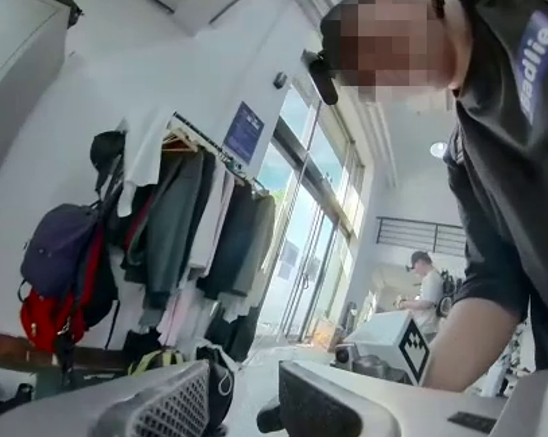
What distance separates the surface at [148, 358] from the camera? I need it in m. 0.634 metres, roughly.
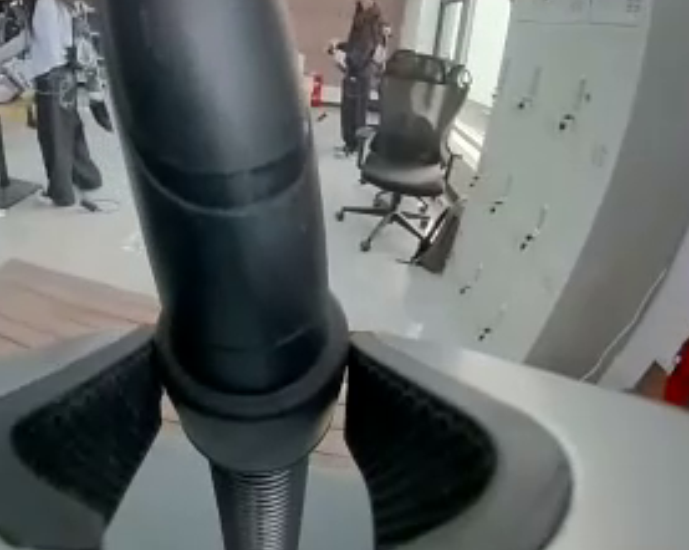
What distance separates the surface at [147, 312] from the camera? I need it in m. 1.469 metres, roughly.
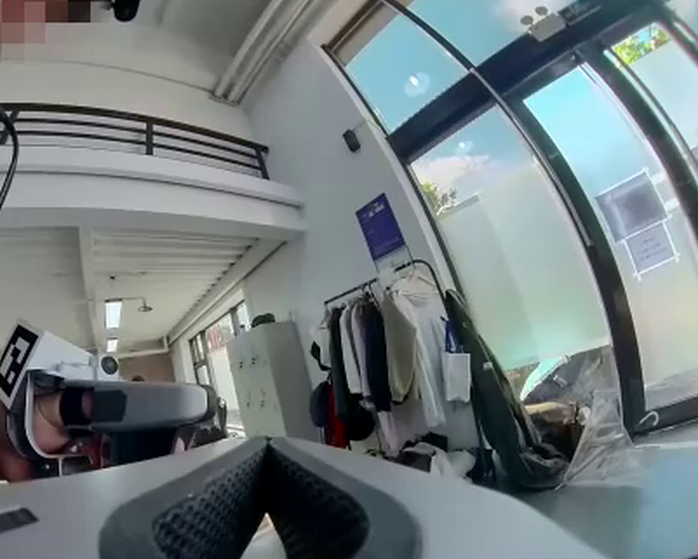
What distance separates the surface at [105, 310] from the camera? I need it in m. 2.213 metres, roughly.
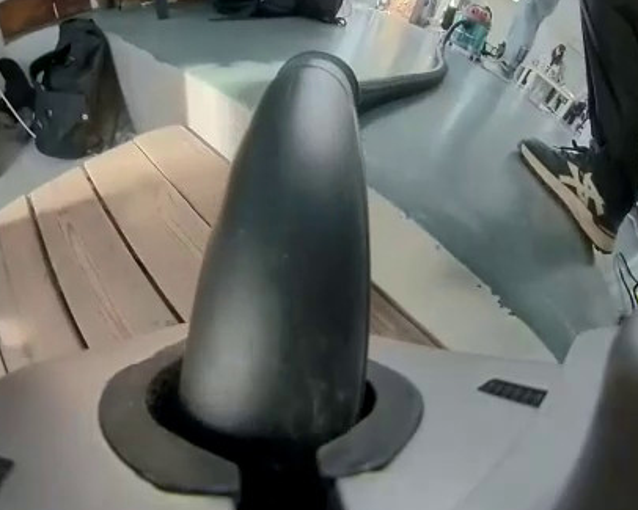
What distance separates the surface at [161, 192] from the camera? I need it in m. 0.247 metres, roughly.
